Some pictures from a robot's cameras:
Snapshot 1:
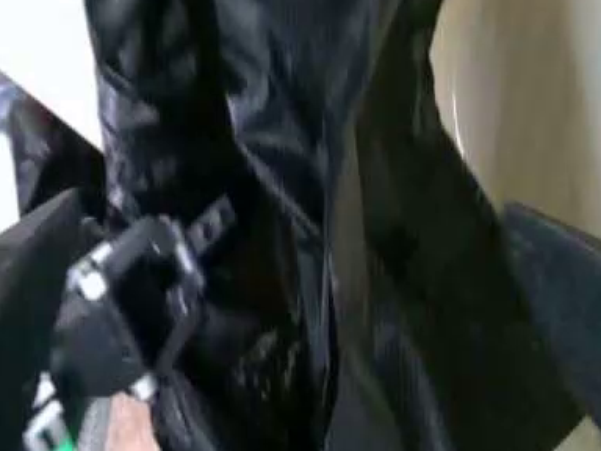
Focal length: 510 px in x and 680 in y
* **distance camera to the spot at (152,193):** 8.7 inches
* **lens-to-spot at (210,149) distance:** 8.7 inches
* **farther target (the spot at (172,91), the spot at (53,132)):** the spot at (53,132)
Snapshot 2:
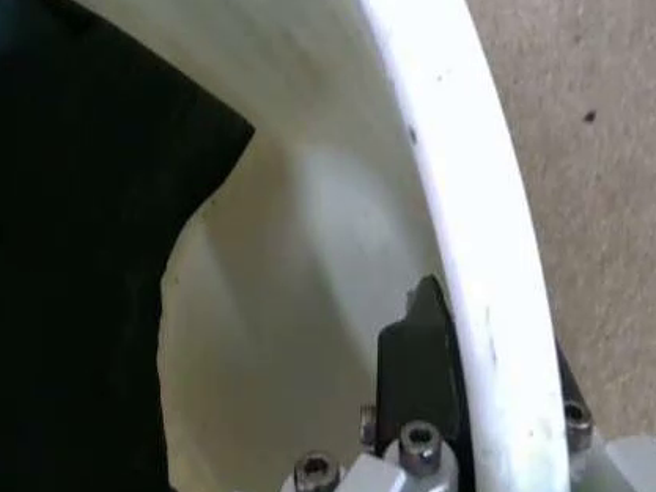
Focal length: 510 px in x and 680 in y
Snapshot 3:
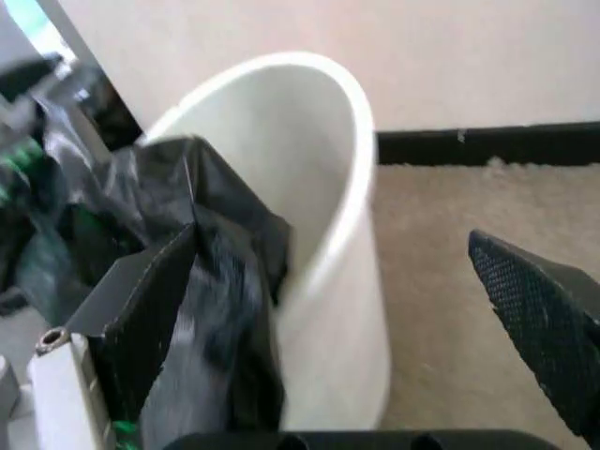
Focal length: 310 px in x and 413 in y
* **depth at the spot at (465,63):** 16.1 inches
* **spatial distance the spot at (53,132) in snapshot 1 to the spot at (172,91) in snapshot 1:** 28.1 inches
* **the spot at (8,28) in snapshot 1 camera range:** 23.3 inches
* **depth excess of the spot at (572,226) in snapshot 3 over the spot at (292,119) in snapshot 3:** 2.6 inches
